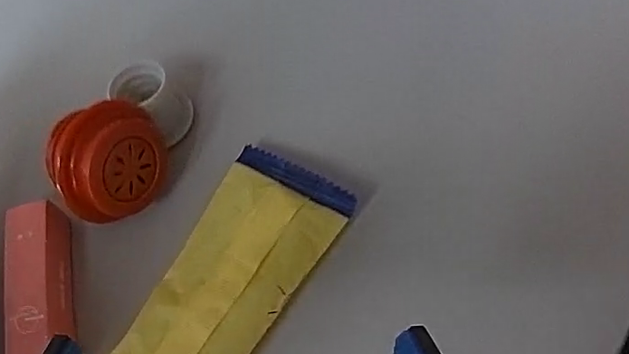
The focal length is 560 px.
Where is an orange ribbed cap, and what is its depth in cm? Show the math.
Pixel: (110, 160)
Edge pixels: (55, 189), (162, 131)
Size in pixels = √((162 - 55)² + (189 - 131)²) = 122 px
Actual size ≈ 4.3 cm
Distance = focal length × actual size / size in pixels = 560 × 4.3 / 122 = 19.7 cm
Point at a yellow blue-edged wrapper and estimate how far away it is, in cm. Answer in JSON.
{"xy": [210, 344], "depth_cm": 16.5}
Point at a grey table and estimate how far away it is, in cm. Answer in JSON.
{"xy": [328, 0], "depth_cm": 23.9}
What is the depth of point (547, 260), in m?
0.166
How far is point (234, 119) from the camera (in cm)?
22.0
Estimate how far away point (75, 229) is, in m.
0.213
